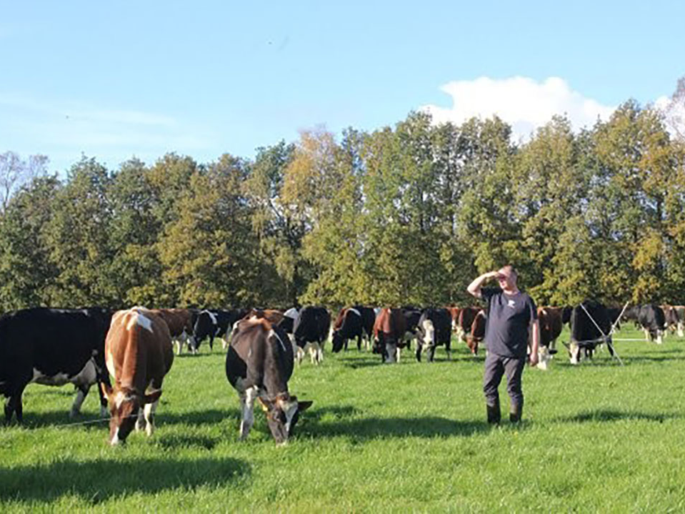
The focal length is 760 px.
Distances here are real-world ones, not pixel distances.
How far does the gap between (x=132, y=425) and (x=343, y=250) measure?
4543 centimetres

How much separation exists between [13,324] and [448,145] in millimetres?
51412

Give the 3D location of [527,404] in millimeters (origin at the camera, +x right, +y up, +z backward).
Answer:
(3419, -2719, -14056)

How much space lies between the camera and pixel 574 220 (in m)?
52.3

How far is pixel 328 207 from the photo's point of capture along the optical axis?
2437 inches

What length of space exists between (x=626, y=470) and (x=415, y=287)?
45.1m

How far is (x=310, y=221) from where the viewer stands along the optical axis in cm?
6326

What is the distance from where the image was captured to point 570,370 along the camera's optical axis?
20.7 m

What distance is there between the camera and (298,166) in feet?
202

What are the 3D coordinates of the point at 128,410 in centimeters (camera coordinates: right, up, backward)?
(-273, -196, -976)

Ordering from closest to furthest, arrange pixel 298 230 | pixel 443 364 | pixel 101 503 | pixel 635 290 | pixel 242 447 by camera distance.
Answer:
pixel 101 503
pixel 242 447
pixel 443 364
pixel 635 290
pixel 298 230

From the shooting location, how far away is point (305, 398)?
14957 mm

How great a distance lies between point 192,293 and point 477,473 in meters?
48.8

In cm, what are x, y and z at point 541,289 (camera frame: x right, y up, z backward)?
(1365, -221, -5226)

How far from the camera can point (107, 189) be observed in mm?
65090

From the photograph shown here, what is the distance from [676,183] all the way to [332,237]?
2457cm

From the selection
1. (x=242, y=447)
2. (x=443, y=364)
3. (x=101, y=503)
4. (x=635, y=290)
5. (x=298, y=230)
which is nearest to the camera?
(x=101, y=503)

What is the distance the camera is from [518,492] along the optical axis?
7349 mm

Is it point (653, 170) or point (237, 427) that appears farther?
point (653, 170)

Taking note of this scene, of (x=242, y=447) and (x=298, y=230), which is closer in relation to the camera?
(x=242, y=447)

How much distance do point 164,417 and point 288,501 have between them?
19.6 feet

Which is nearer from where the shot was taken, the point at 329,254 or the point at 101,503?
the point at 101,503

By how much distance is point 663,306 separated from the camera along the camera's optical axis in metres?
45.5
